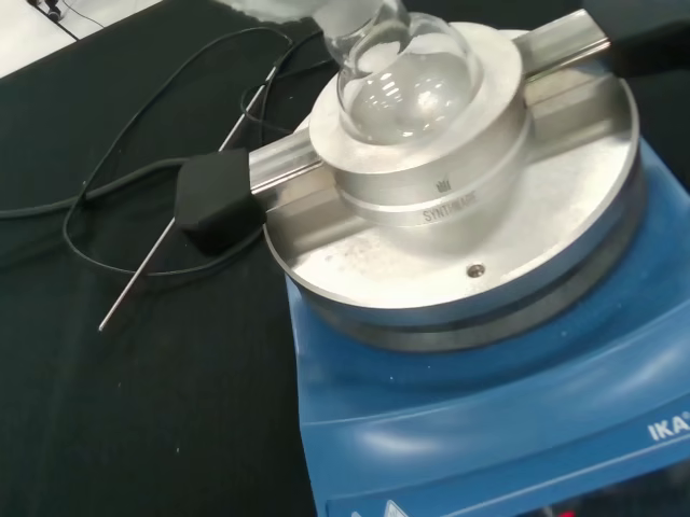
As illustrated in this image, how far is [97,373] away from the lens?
0.36m

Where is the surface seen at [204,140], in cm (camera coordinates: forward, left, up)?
(46.9, 10.2, 8.5)

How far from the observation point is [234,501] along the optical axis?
28.8 centimetres

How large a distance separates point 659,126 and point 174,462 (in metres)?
0.29

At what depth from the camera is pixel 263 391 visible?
0.32m

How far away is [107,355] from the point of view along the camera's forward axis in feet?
1.22

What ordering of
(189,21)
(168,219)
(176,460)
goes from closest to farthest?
(176,460)
(168,219)
(189,21)

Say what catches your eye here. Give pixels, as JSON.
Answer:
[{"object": "metal block", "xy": [432, 162]}, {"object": "flask", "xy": [404, 70]}]

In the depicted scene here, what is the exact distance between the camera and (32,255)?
45.5cm

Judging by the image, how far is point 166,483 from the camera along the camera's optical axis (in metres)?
0.31

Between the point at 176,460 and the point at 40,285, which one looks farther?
the point at 40,285

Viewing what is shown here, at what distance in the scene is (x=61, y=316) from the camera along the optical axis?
0.41 m

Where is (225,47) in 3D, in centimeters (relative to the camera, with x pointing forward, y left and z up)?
(54.4, 10.0, 17.4)

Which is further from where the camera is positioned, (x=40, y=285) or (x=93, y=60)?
(x=93, y=60)

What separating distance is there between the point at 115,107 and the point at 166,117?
6.6 centimetres

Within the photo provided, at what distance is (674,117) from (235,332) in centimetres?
25.1

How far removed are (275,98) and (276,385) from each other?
0.775 ft

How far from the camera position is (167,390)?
0.34m
